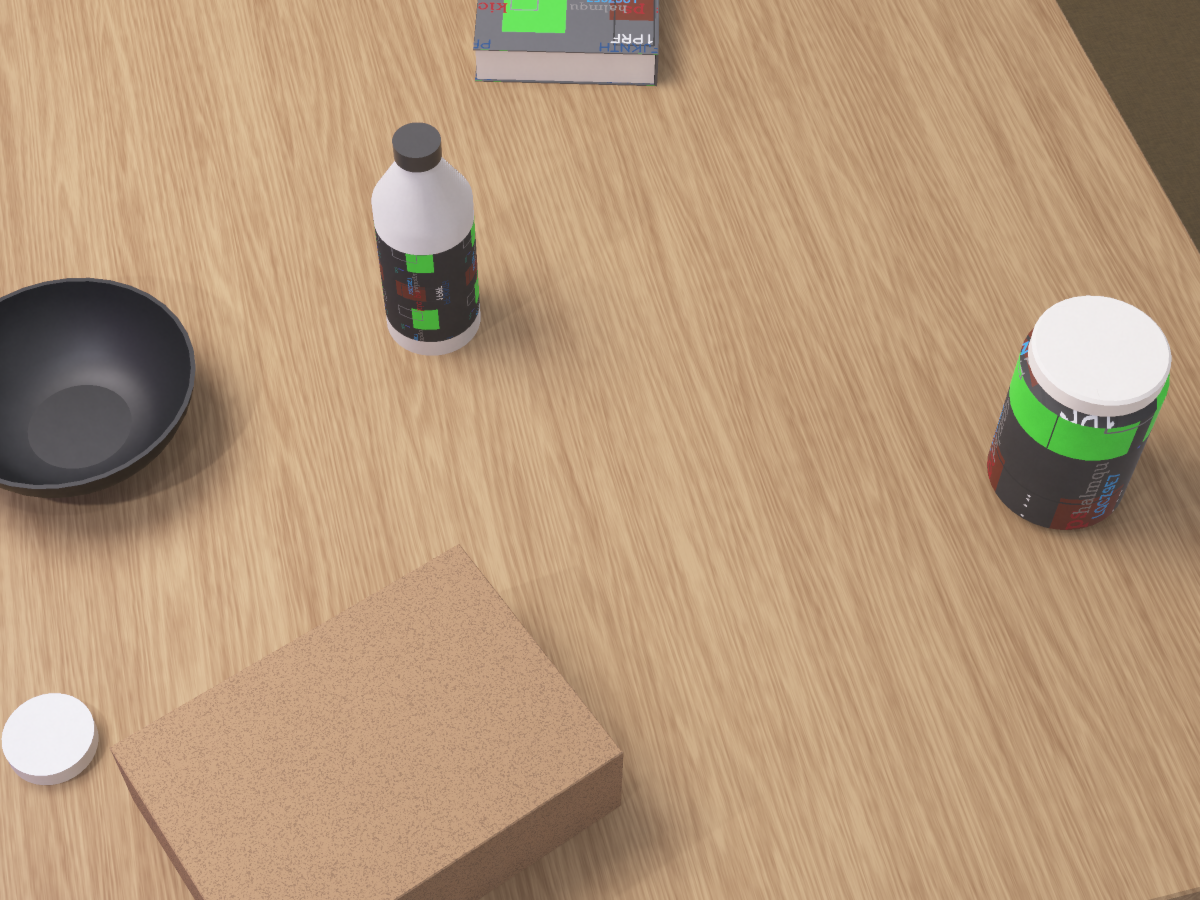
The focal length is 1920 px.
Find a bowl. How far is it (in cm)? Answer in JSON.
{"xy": [87, 385], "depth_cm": 127.9}
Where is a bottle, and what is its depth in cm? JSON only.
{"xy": [426, 246], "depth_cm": 120.9}
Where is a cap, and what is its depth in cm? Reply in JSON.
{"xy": [50, 739], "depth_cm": 112.2}
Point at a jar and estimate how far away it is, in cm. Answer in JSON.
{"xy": [1079, 412], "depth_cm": 112.9}
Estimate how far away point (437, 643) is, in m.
1.095
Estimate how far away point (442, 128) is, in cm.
142.2
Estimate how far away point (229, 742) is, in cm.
105.8
